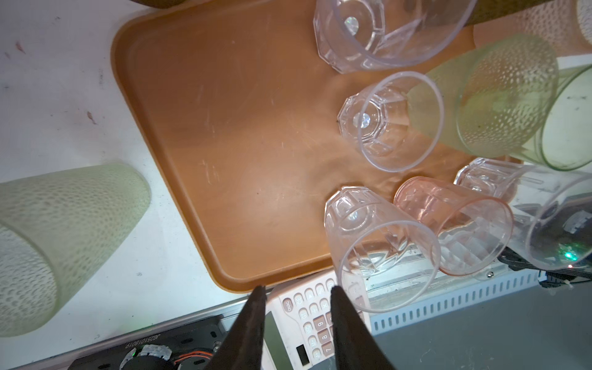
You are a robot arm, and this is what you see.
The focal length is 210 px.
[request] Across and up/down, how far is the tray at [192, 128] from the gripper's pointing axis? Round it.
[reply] Left 10 cm, up 4 cm.
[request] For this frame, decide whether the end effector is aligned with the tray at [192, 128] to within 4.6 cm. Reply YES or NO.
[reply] NO.
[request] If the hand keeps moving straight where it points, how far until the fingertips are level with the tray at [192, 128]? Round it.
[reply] 14 cm.
